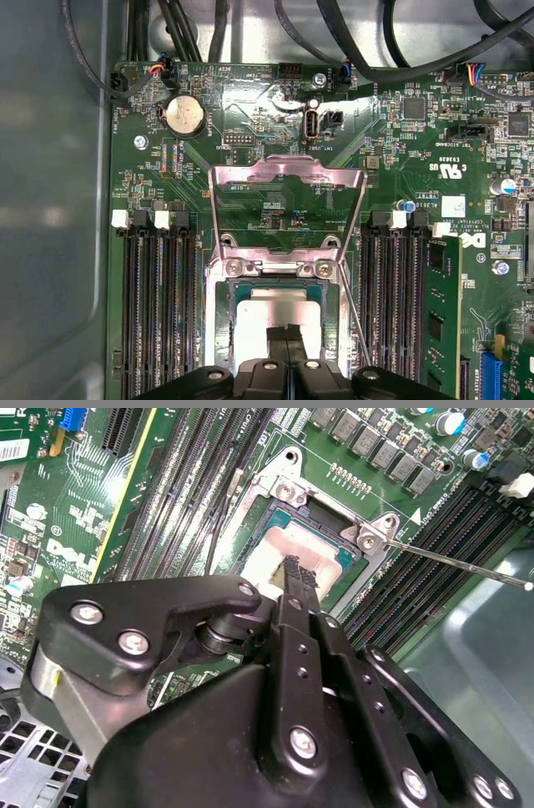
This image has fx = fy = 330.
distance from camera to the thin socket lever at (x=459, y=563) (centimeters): 11.6
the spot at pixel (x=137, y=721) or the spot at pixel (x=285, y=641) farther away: spot at pixel (x=285, y=641)
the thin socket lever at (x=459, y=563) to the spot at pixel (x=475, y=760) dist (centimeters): 6.4
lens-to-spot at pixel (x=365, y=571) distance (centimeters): 17.0
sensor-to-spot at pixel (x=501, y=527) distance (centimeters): 15.6
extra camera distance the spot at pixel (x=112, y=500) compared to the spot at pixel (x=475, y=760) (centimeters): 6.9
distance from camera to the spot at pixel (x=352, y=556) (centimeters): 16.2
